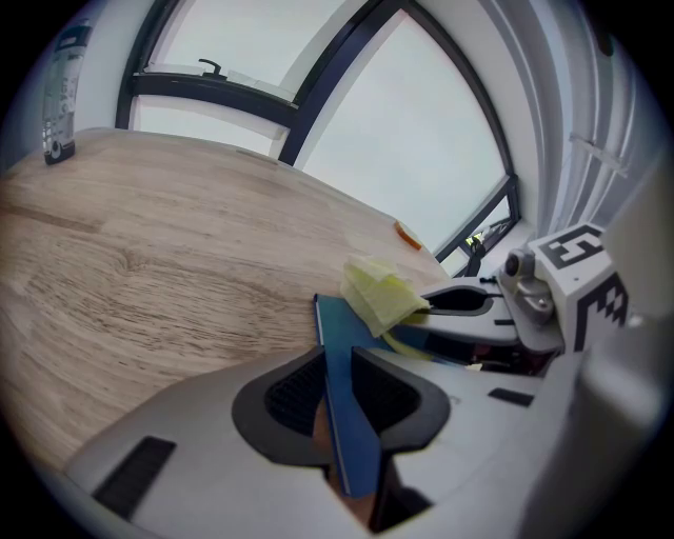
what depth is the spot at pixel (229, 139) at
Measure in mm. 533
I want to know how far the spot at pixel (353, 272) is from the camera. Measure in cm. 14.1
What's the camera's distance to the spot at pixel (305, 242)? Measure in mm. 196
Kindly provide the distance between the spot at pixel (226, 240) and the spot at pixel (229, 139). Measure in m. 0.804
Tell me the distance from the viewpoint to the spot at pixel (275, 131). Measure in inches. 22.2
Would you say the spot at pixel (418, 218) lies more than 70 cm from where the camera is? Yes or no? yes
